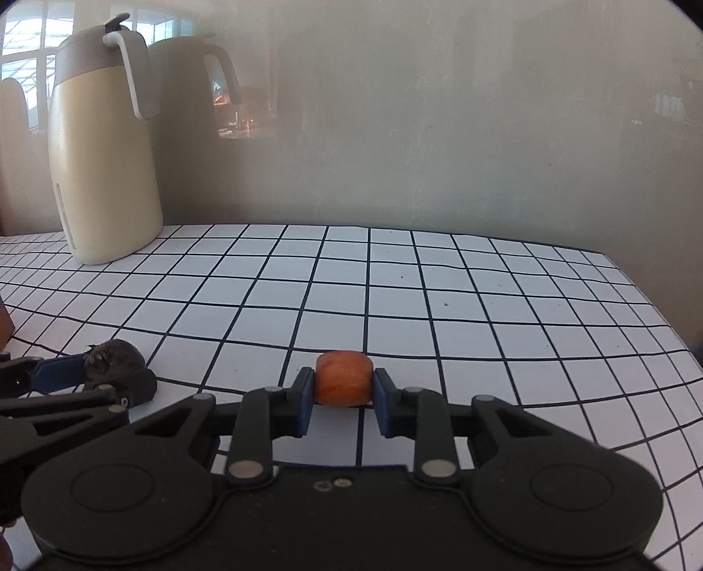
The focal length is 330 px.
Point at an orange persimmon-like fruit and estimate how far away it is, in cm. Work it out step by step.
Location: (342, 373)
Edges: (342, 407), (344, 351)
Size in the image = sqrt((344 - 342)**2 + (407 - 351)**2) = 56 px
Actual size ~ 2.5 cm
Distance = focal length * actual size / size in the image = 330 * 2.5 / 56 = 14.7 cm
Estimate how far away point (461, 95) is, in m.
0.301
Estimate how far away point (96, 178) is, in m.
0.247
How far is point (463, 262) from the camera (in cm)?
31.0
